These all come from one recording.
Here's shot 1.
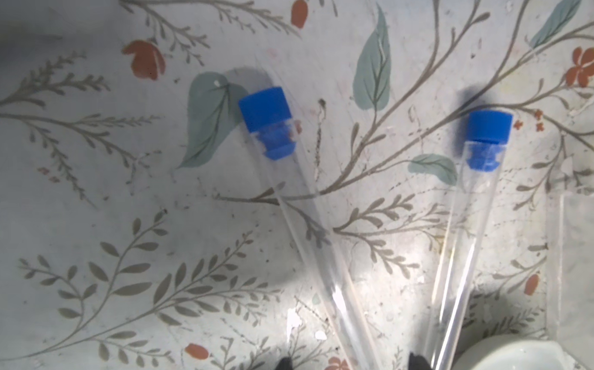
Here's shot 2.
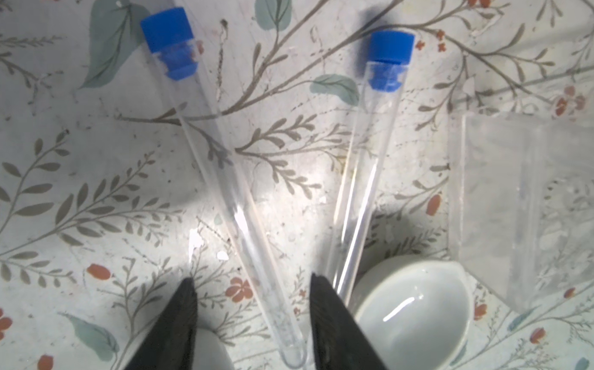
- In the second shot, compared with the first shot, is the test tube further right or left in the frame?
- Left
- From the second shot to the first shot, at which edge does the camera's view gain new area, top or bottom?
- Top
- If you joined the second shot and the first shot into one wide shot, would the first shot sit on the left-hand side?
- Yes
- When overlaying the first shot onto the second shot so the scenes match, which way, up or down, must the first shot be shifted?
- Up
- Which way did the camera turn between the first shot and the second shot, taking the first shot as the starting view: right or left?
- Right
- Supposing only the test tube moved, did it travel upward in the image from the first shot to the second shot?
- Yes
